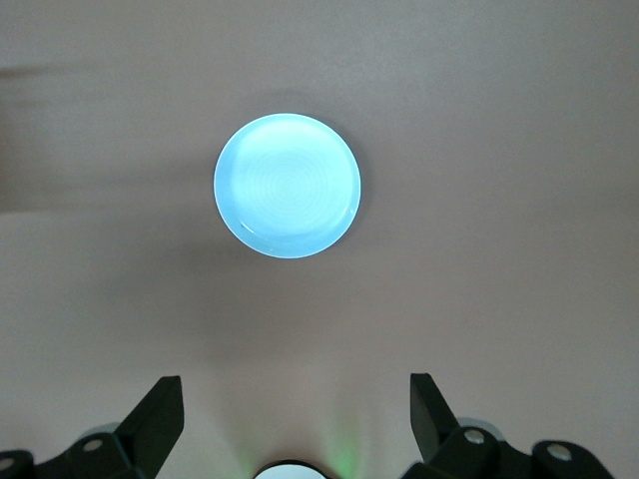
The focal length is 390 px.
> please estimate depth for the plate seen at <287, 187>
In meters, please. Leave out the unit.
0.503
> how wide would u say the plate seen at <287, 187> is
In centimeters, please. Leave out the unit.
18.6
